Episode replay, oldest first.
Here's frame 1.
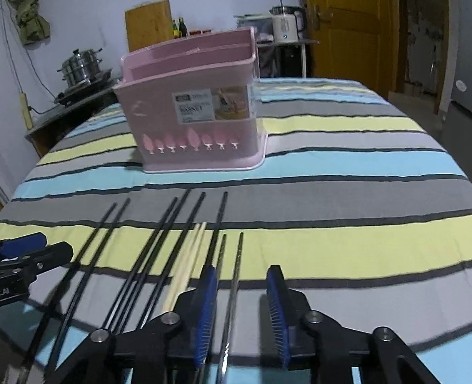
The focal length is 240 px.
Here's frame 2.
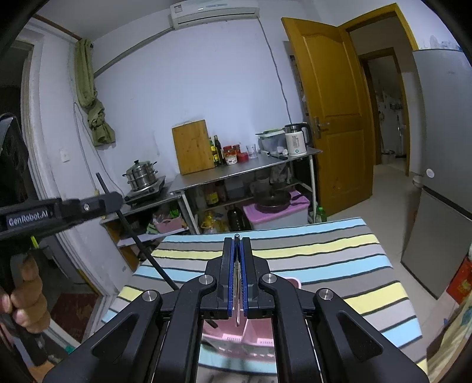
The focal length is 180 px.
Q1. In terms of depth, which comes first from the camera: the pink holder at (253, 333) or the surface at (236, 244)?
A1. The surface at (236, 244)

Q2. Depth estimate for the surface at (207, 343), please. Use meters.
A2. 0.268m

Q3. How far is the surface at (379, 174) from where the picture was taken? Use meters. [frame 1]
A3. 0.203m

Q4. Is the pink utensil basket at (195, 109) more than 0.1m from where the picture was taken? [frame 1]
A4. Yes

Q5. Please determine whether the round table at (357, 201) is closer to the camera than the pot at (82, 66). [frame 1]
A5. Yes

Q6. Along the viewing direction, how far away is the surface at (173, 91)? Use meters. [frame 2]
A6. 1.361m

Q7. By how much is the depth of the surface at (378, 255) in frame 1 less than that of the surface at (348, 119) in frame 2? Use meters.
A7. 1.189m

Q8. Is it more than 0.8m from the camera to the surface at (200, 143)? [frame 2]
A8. Yes

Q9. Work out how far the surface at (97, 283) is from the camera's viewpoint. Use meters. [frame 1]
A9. 0.159m

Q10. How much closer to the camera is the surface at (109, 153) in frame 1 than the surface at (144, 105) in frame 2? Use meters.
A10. 1.021m

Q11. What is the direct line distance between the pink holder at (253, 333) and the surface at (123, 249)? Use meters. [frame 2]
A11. 1.502m

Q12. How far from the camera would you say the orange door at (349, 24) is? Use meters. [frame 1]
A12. 1.217m

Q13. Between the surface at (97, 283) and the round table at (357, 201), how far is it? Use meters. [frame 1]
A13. 0.228m

